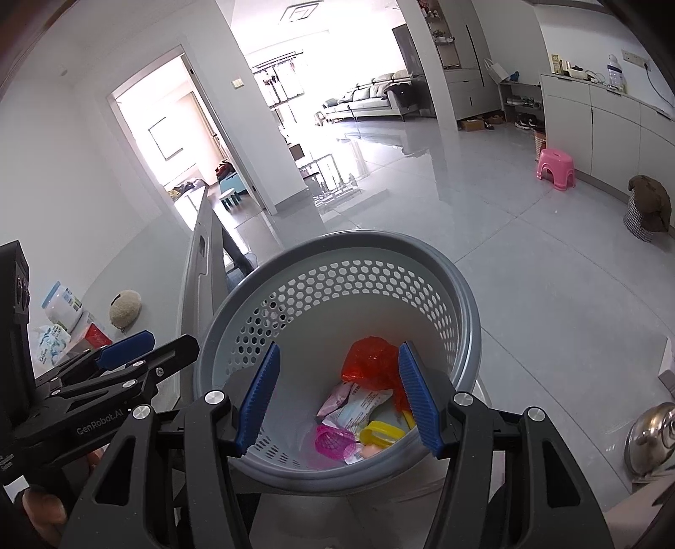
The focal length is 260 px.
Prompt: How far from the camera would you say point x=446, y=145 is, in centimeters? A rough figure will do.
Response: 228 cm

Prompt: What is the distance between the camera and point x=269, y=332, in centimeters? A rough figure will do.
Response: 32 cm

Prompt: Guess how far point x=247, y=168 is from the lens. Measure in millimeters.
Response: 2006 mm

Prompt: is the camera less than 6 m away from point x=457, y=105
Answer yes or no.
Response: yes

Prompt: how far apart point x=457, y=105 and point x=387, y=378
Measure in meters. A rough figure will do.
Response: 3.38 m

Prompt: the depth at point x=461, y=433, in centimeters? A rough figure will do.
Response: 6 cm

